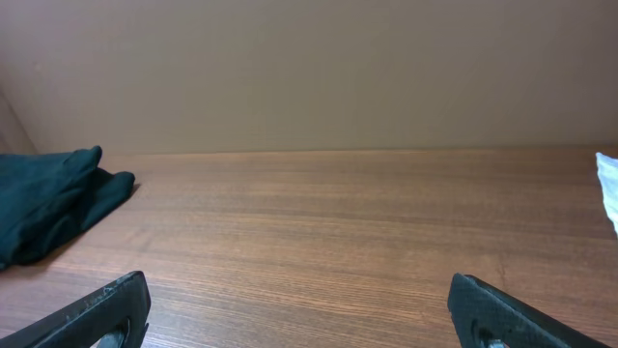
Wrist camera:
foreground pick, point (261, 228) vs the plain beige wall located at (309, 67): Point (261, 228)
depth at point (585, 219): 14 inches
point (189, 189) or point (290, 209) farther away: Point (189, 189)
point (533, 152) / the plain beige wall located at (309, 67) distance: 16 inches
